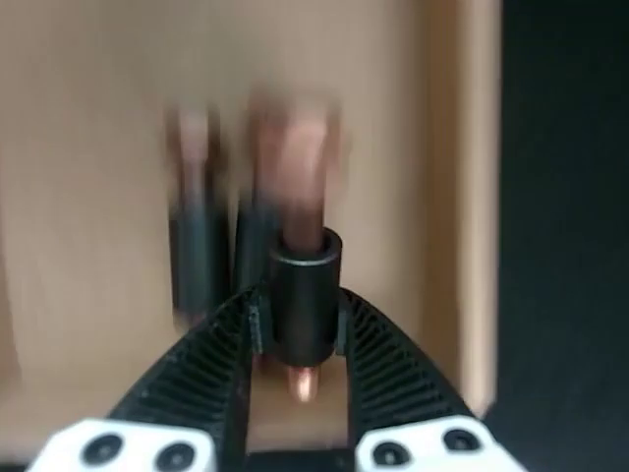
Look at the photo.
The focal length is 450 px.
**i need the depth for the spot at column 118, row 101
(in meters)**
0.152 meters

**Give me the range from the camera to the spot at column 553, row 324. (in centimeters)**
14.6 centimeters

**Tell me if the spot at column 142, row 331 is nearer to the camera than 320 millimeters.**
yes

